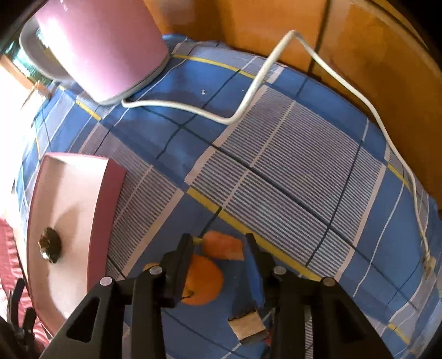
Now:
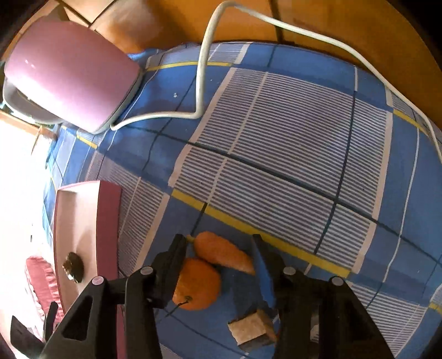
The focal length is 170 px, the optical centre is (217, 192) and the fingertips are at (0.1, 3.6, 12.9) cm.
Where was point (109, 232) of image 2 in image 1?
[106, 217]
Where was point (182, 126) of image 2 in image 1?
[207, 127]
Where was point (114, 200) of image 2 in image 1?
[118, 182]
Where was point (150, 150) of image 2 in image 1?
[168, 141]
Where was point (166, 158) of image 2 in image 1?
[185, 154]
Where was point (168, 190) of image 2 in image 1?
[184, 187]
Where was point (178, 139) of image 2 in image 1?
[202, 138]
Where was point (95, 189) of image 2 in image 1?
[99, 167]
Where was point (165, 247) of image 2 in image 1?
[174, 246]
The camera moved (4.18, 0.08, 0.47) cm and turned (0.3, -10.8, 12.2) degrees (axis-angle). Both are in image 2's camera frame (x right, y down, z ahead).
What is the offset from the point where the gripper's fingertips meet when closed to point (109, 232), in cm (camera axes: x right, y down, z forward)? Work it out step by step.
Match in image 1: (106, 217)
Lens distortion: too large to triangulate
Depth by eye ≈ 15.1 cm
Right of the camera ≈ -11.5 cm
Down from the camera ≈ 4.2 cm
Offset = (right, down, depth) - fingertips = (-11.5, 4.2, 15.1) - (0.1, 3.6, 12.9) = (-11.6, 0.6, 2.2) cm
Between the fingers? no
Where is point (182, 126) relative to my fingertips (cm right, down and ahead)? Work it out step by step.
Match in image 1: (207, 127)
Lens distortion: small
Without the rotation = (207, 127) rotated by (-0.3, 10.8, -12.2) degrees = (225, 128)
Shift in x = 225 - 182 = 43 px
Pixels from centre = 225 - 217 = 8 px
Depth = (focal length · move right - pixels from centre · move ahead) / shift = (170 · 4.18 - 8 · 0.47) / 43 = (710.6 - 3.76) / 43 = 706.84 / 43 = 16.4 cm
Right of the camera ≈ -3.6 cm
Down from the camera ≈ -6.8 cm
Offset = (right, down, depth) - fingertips = (-3.6, -6.8, 16.4) - (0.1, 3.6, 12.9) = (-3.7, -10.4, 3.5) cm
Between the fingers? no
